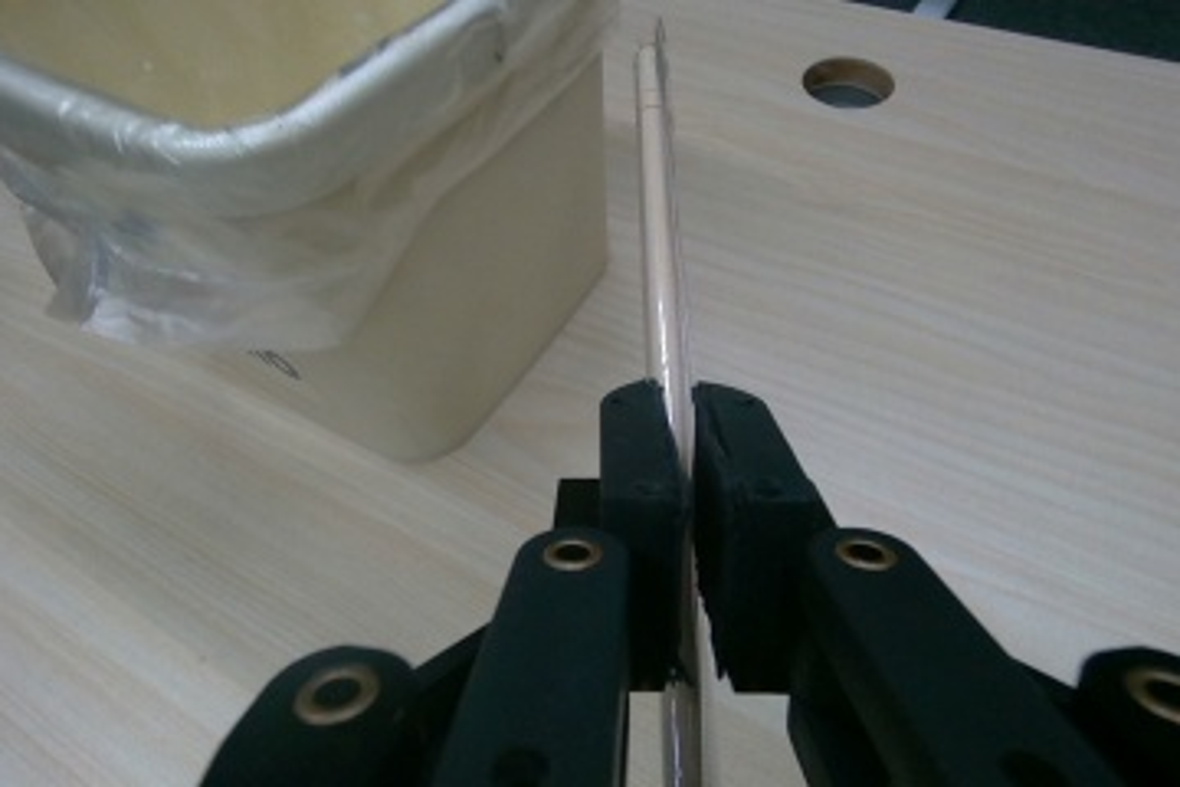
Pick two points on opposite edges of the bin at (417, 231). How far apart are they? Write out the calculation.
True span ≈ 18.9 cm
Edges: (27, 231), (604, 231)
Span in pixels = 604 - 27 = 577 px
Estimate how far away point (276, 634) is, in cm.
23.8
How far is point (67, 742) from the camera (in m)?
0.22
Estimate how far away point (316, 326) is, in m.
0.19
